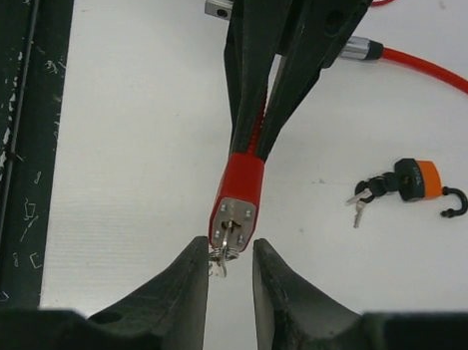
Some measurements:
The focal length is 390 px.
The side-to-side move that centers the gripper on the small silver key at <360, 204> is 13.5cm right.
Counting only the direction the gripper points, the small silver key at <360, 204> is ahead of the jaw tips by 17.9cm.
